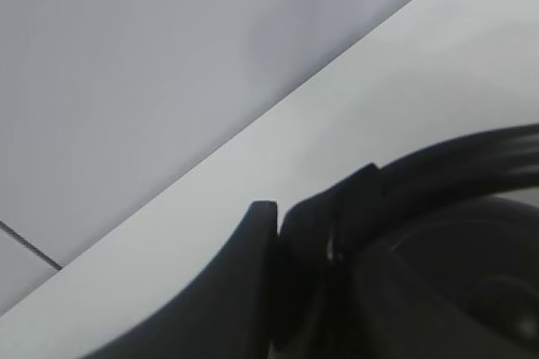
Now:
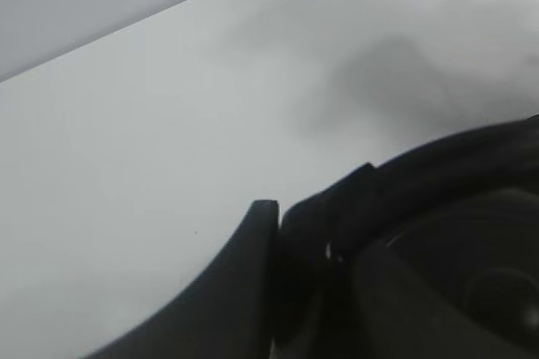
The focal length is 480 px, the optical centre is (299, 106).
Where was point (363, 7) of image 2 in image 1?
[451, 104]
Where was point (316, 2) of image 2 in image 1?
[394, 105]
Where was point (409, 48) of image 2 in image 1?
hidden
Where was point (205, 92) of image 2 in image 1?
hidden
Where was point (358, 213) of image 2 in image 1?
on the gripper
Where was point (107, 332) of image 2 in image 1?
out of view
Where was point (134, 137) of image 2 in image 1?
hidden
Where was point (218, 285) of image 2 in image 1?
on the gripper
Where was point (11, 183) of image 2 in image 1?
out of view
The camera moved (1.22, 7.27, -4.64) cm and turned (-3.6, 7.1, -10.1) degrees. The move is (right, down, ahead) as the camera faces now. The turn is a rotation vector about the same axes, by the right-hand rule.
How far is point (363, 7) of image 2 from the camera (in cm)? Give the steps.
In image 1: (451, 104)
Lens distortion: small
Corrected for the turn = (451, 104) rotated by (3.6, -7.1, 10.1) degrees = (389, 95)
Parallax in y = 95 - 7 = 88 px
Pixels from centre = 95 - 106 = -11 px
Depth = (focal length * move down - pixels from centre * move ahead) / parallax = (480 * 7.27 - (-11) * (-4.64)) / 88 = (3489.6 - 51.04) / 88 = 3438.56 / 88 = 39.1 cm
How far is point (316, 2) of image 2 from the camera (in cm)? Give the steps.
In image 1: (394, 105)
Lens distortion: small
Corrected for the turn = (394, 105) rotated by (3.6, -7.1, 10.1) degrees = (335, 86)
Parallax in y = 86 - 2 = 84 px
Pixels from centre = 86 - 106 = -20 px
Depth = (focal length * move down - pixels from centre * move ahead) / parallax = (480 * 7.27 - (-20) * (-4.64)) / 84 = (3489.6 - 92.8) / 84 = 3396.8 / 84 = 40.4 cm
